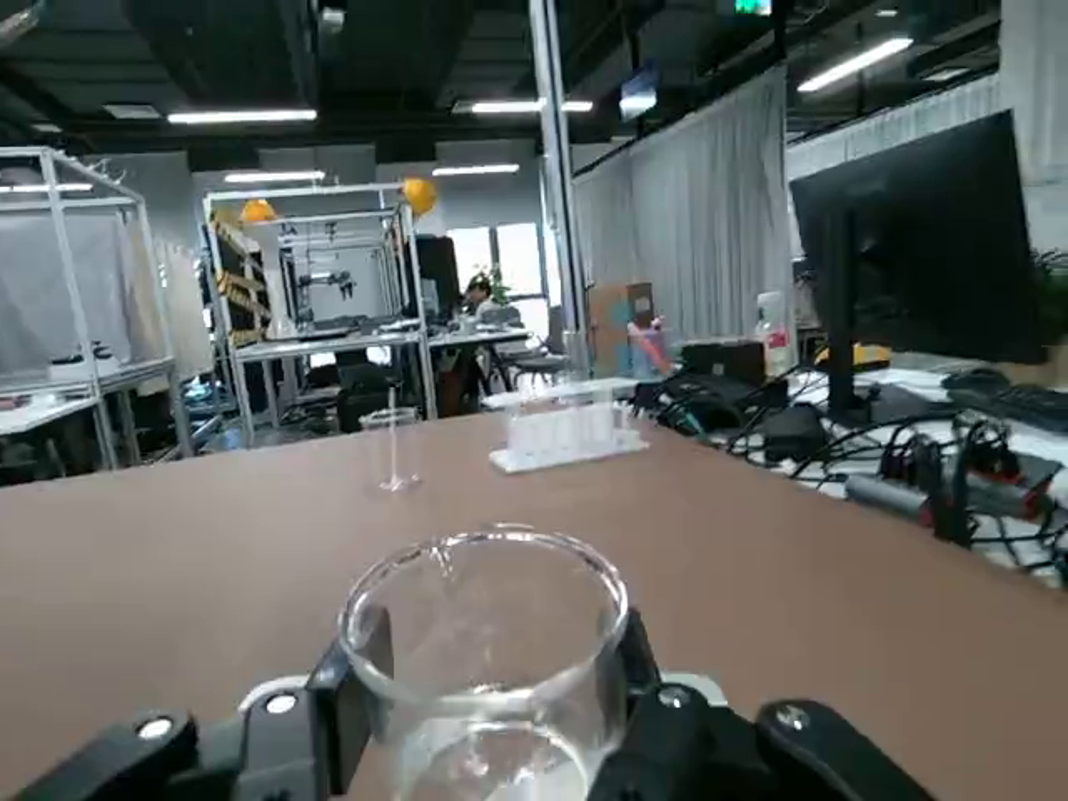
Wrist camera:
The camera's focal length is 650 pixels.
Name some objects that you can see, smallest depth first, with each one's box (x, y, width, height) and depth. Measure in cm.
- clear glass cylinder: [340, 529, 287, 272], 16.2 cm
- black computer monitor: [791, 112, 255, 312], 93.3 cm
- white test tube rack: [489, 392, 160, 82], 93.5 cm
- black keyboard: [948, 385, 120, 51], 93.9 cm
- white plastic bottle: [756, 292, 37, 87], 135.4 cm

